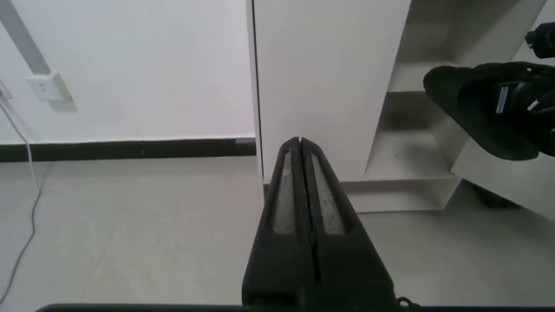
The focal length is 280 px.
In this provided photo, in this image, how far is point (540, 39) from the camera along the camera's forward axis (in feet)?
0.925

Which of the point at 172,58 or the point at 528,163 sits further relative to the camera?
the point at 172,58

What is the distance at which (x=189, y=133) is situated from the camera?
2.541 ft

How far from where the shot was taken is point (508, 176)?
53.2 centimetres

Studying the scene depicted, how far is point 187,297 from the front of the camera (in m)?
0.544

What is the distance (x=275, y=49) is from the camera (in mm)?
412

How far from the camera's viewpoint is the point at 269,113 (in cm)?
48.2

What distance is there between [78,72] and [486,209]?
105.4cm

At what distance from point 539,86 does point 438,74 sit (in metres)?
0.101

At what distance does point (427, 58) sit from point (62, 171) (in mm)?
972

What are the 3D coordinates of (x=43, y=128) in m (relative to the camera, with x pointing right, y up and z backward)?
(-0.616, 0.081, -0.742)

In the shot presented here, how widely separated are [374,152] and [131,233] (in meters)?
0.587

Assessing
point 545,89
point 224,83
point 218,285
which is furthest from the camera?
point 224,83

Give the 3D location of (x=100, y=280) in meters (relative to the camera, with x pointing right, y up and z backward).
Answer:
(-0.358, -0.248, -0.570)

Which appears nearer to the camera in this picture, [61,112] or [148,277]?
[148,277]

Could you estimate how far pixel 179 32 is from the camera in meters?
0.611

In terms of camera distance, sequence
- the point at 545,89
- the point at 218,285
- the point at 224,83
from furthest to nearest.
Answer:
the point at 224,83 → the point at 218,285 → the point at 545,89

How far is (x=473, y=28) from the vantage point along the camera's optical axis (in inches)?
20.77

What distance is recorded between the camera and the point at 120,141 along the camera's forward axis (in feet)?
2.537

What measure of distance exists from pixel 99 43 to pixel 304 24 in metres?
0.489

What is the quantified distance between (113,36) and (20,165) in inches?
19.65

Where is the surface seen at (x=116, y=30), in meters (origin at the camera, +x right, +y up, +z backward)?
(-0.342, 0.277, -0.603)
